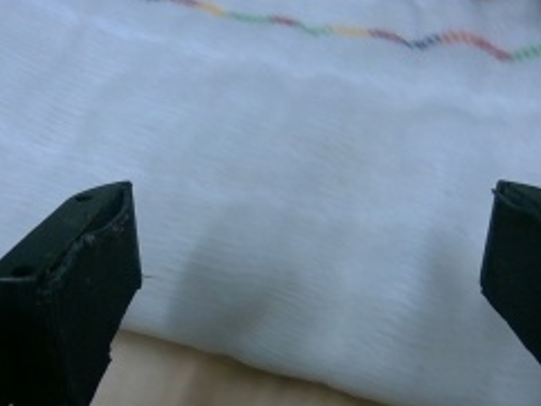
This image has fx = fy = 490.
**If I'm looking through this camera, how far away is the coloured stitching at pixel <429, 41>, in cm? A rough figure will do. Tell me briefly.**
The coloured stitching at pixel <429, 41> is at a depth of 17 cm.

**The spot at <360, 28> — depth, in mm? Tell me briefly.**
Relative to the camera, the spot at <360, 28> sits at a depth of 173 mm.

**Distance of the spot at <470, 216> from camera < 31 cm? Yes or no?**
Yes

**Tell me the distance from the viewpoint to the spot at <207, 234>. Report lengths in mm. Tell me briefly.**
The spot at <207, 234> appears at a camera distance of 137 mm.

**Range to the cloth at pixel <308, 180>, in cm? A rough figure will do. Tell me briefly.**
The cloth at pixel <308, 180> lies at roughly 14 cm from the camera.

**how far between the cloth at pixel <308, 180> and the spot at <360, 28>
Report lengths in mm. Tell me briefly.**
The distance separating the cloth at pixel <308, 180> and the spot at <360, 28> is roughly 65 mm.

